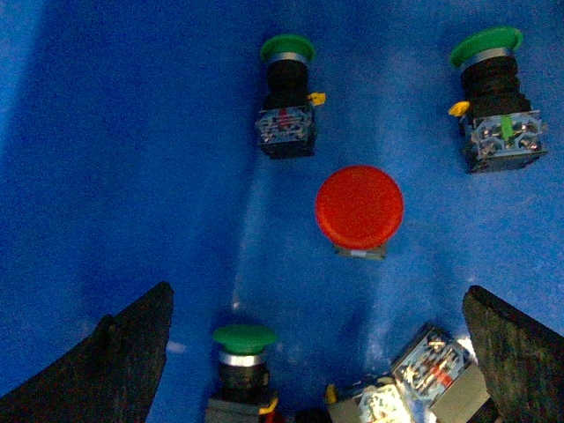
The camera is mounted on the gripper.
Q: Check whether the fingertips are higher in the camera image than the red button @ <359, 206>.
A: no
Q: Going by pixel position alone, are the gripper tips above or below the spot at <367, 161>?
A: below
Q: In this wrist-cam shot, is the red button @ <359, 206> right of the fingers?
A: yes
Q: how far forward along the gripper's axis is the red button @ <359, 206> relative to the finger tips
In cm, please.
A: approximately 5.7 cm
